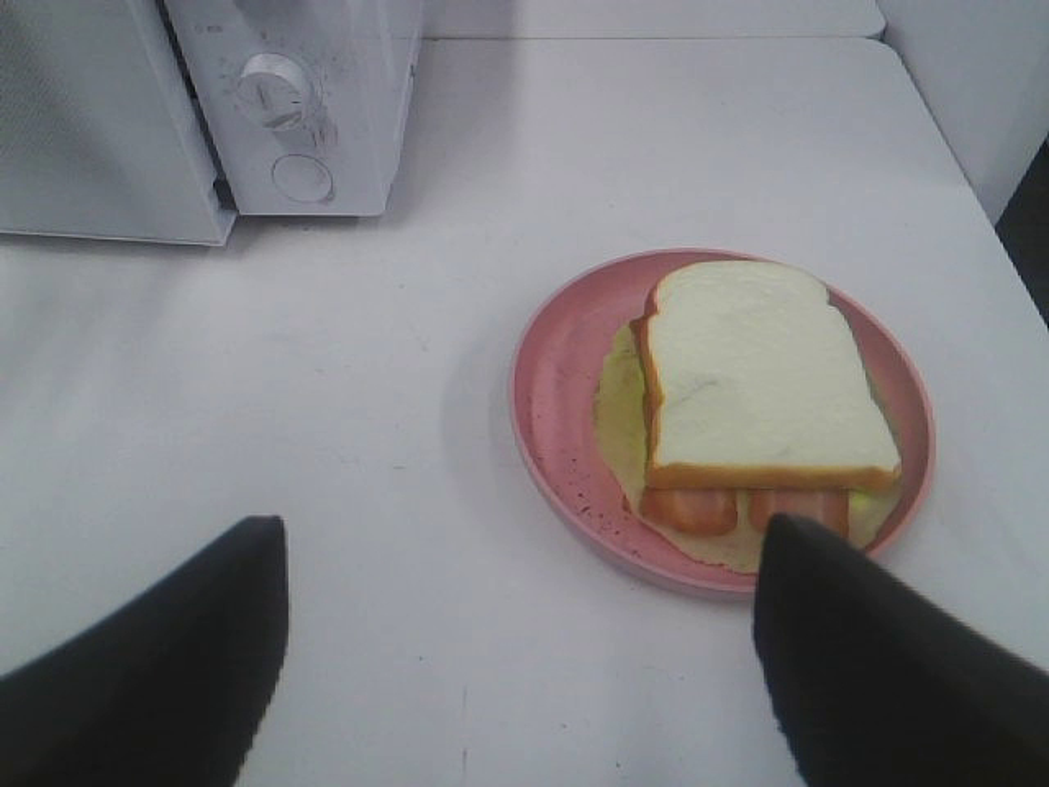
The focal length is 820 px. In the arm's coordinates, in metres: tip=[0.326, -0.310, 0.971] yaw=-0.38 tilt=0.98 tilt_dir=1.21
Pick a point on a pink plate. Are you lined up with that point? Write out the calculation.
Pink plate: pixel (566, 343)
Going straight down, the gripper lands: below the picture
Offset right in the picture ≈ 0.026 m
Offset up in the picture ≈ 0.230 m
Picture right, in the arm's axes = (cos(yaw), sin(yaw)) = (cos(-0.38), sin(-0.38)) = (0.929, -0.371)
Picture up, in the arm's axes = (-sin(yaw), cos(yaw)) = (0.371, 0.929)
Move = offset right × picture right + offset up × picture up = 0.026 × (0.929, -0.371) + 0.230 × (0.371, 0.929) = (0.109, 0.204) m
Goal = tip + move = (0.326, -0.310) + (0.109, 0.204) = (0.435, -0.106) m
Length of the move = √(0.109² + 0.204²) = 0.231 m
Lined up (within 0.02 m)? 0.231 ≥ 0.02, so no
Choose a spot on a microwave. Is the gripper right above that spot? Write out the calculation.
Microwave: pixel (161, 122)
Going straight down, the gripper lands: below the picture
Offset right in the picture ≈ -0.203 m
Offset up in the picture ≈ 0.341 m
Picture right, in the arm's axes = (cos(yaw), sin(yaw)) = (cos(-0.38), sin(-0.38)) = (0.929, -0.371)
Picture up, in the arm's axes = (-sin(yaw), cos(yaw)) = (0.371, 0.929)
Move = offset right × picture right + offset up × picture up = -0.203 × (0.929, -0.371) + 0.341 × (0.371, 0.929) = (-0.062, 0.392) m
Goal = tip + move = (0.326, -0.310) + (-0.062, 0.392) = (0.264, 0.082) m
Length of the move = √((-0.062)² + 0.392²) = 0.397 m
Lined up (within 0.02 m)? 0.397 ≥ 0.02, so no
